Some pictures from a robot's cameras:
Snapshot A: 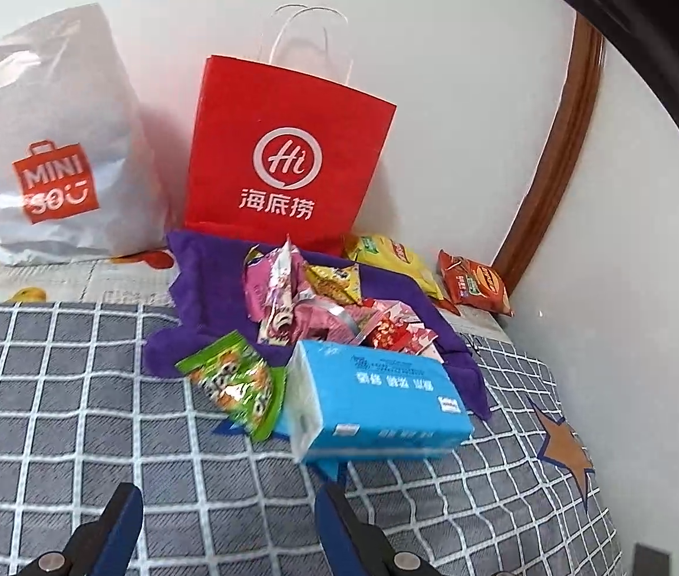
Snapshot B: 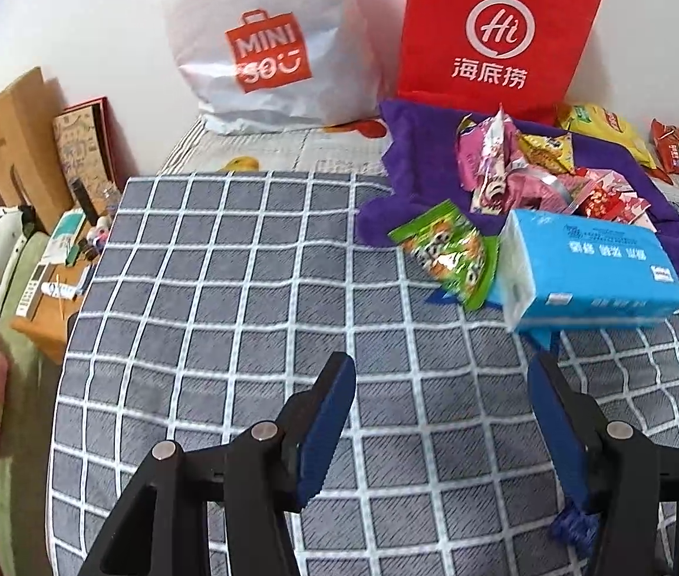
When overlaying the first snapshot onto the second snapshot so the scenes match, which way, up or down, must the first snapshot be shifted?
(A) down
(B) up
(B) up
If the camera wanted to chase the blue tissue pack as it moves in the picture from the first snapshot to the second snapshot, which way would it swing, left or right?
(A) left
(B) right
(B) right
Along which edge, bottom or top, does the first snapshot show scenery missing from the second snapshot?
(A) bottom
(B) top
(B) top
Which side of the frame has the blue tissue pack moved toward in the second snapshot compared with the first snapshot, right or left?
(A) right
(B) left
(A) right
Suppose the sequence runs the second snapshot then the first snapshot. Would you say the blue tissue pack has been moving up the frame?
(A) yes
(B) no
(B) no
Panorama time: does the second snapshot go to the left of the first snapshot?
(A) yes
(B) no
(A) yes
